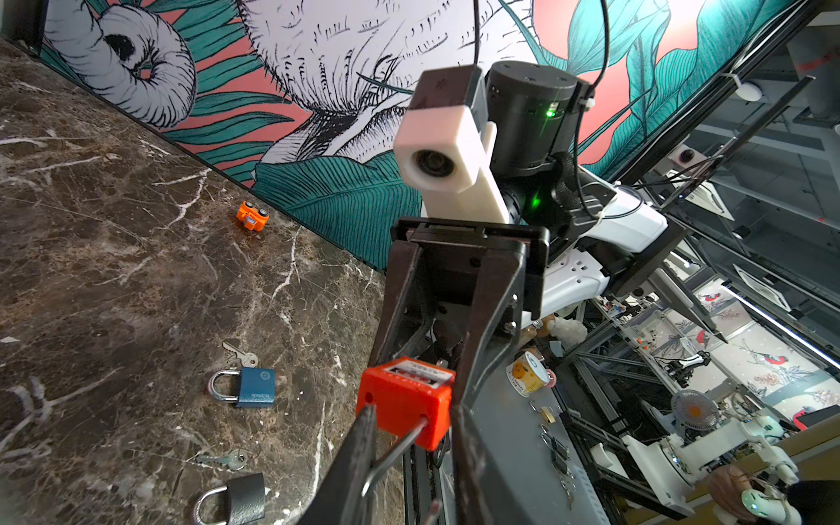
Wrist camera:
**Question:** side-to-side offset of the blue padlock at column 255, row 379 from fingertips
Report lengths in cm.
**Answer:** 16.1 left

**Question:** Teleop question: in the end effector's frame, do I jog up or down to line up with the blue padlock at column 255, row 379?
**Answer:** down

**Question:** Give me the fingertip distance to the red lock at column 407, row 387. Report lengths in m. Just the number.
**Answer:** 0.033

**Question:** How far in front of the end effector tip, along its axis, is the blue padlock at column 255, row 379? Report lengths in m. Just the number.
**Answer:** 0.162

